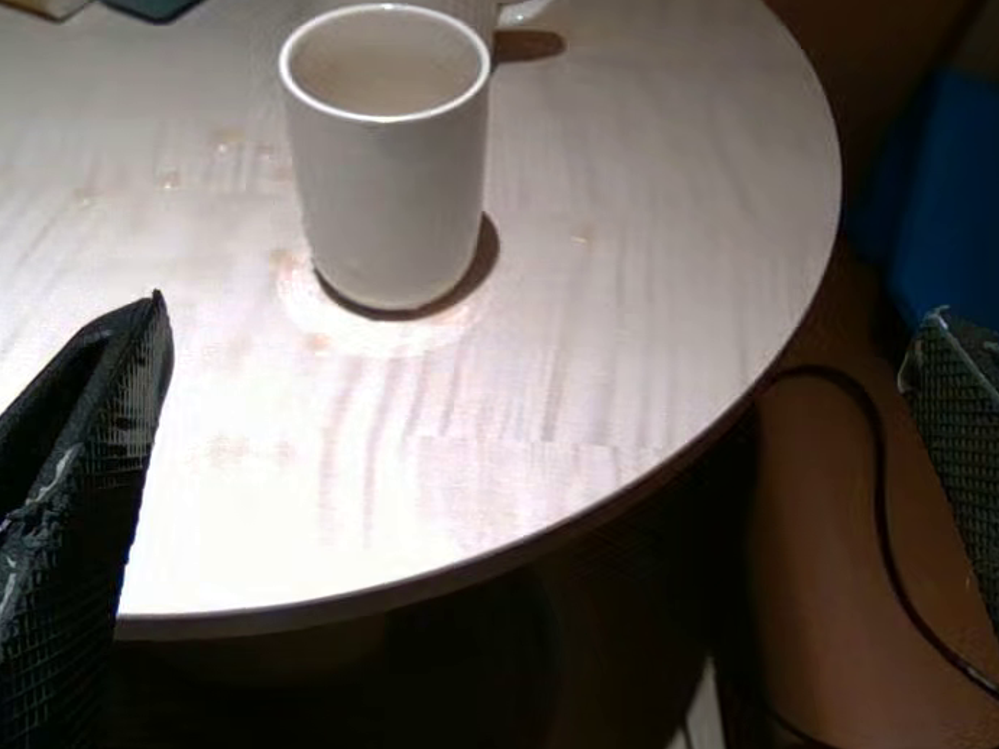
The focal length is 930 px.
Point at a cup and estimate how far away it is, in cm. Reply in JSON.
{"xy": [383, 62], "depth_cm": 35.3}
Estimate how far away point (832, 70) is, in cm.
85.1
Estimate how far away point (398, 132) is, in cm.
30.0
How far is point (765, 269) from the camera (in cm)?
39.7
